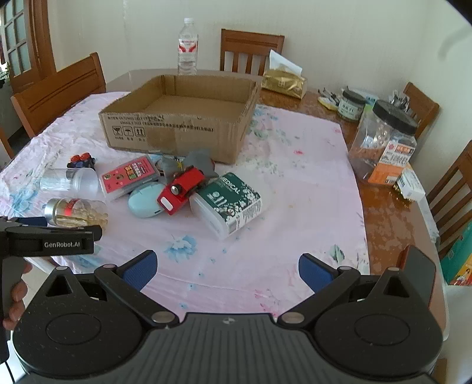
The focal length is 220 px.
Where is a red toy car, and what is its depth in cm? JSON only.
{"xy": [176, 193], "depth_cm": 24.0}
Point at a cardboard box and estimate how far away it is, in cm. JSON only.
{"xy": [173, 115], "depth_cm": 29.7}
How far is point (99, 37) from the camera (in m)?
1.143
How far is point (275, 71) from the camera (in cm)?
58.3
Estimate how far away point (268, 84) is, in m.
0.597
